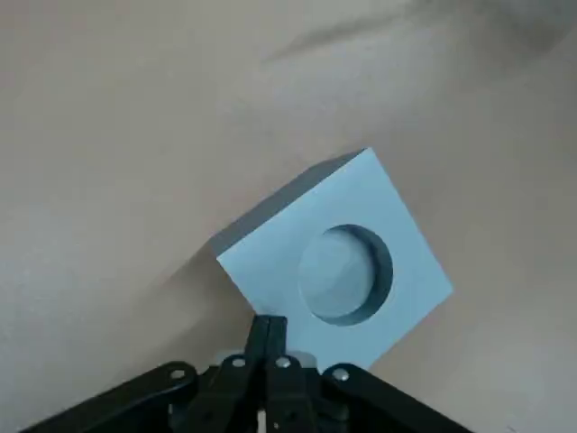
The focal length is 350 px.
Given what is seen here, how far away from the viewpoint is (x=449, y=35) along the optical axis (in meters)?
0.264

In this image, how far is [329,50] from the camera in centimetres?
24.2

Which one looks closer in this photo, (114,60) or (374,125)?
(114,60)

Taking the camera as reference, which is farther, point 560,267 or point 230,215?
point 560,267

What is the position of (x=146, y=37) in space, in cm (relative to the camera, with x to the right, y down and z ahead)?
(-8.8, -11.3, 21.3)

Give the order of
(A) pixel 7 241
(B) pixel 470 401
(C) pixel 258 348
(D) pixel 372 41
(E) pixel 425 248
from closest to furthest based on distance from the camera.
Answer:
(C) pixel 258 348 < (E) pixel 425 248 < (A) pixel 7 241 < (D) pixel 372 41 < (B) pixel 470 401

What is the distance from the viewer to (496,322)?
291 mm

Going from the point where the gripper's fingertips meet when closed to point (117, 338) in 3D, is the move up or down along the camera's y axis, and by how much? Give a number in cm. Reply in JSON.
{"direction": "down", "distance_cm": 2.3}

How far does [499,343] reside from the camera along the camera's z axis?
0.962 ft

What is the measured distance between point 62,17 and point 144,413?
0.730ft

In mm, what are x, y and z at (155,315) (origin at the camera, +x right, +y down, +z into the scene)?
(-87, 60, 224)

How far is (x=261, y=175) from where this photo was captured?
0.773ft

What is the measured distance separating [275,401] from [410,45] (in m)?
0.262

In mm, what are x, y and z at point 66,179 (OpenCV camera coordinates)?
(-134, -25, 207)

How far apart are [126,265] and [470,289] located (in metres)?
0.258

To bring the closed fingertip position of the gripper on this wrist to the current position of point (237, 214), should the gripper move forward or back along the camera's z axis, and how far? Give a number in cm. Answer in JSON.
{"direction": "forward", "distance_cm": 7.7}

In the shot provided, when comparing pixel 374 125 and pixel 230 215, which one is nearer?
pixel 230 215

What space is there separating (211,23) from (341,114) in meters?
0.103

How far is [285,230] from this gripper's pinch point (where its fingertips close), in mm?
47

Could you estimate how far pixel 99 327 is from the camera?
0.711ft

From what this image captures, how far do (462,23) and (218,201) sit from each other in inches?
9.05

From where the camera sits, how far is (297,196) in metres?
0.170

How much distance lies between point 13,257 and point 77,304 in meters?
0.045

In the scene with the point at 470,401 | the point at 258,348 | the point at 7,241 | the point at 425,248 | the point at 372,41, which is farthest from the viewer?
the point at 470,401

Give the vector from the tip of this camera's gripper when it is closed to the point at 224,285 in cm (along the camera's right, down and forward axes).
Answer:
(-3.5, -0.8, 7.8)

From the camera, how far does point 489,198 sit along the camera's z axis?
0.924 feet

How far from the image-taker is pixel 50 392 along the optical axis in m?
0.212
